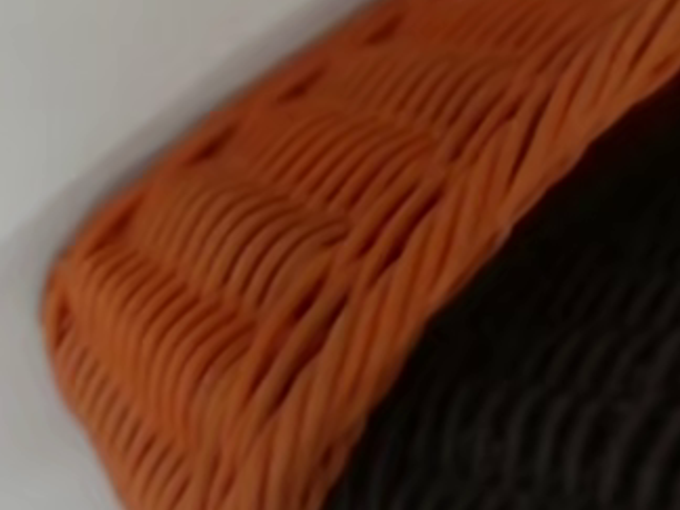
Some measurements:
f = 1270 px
Q: Distance of the surface at (294, 301) relative to the orange basket at (303, 263)?
A: About 1.0 centimetres
Q: How far into the scene is the orange basket at (303, 263), counting from the camera?
A: About 19.7 centimetres
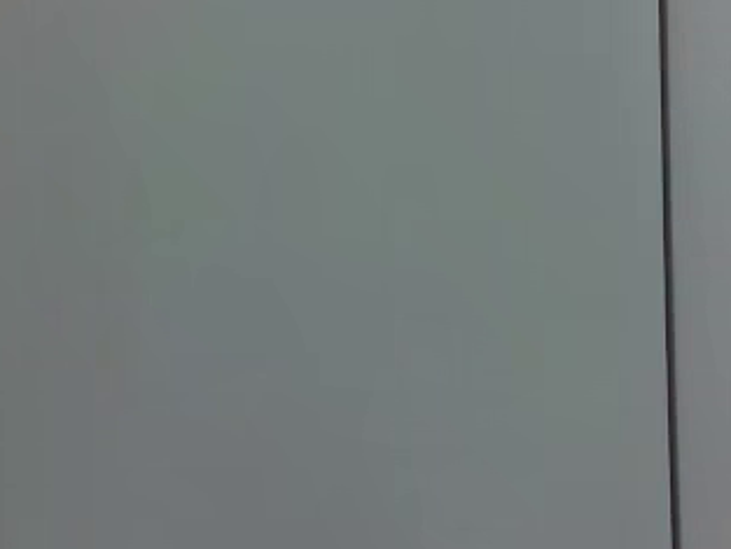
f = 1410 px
Q: Distance of the surface at (725, 426) relative to the surface at (108, 108)?
A: About 25.9 centimetres
Q: How far into the scene is the surface at (108, 108), counting from the camera?
A: About 54.4 centimetres
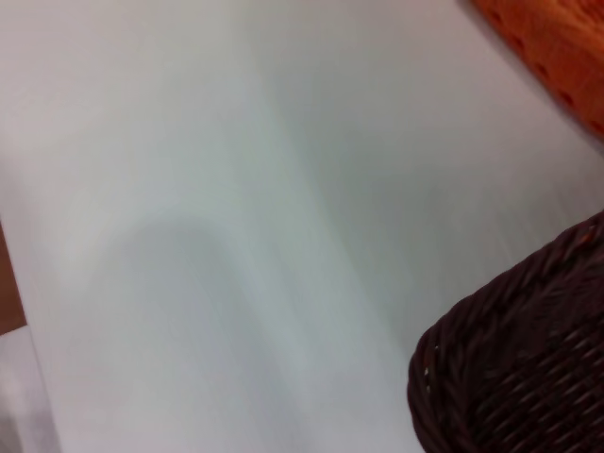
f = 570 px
Q: Distance of the surface at (572, 57) relative to the brown basket at (519, 378)?
A: About 16.5 centimetres
Q: How far into the scene is the orange basket at (557, 52), counting from the camera?
A: About 30.8 centimetres
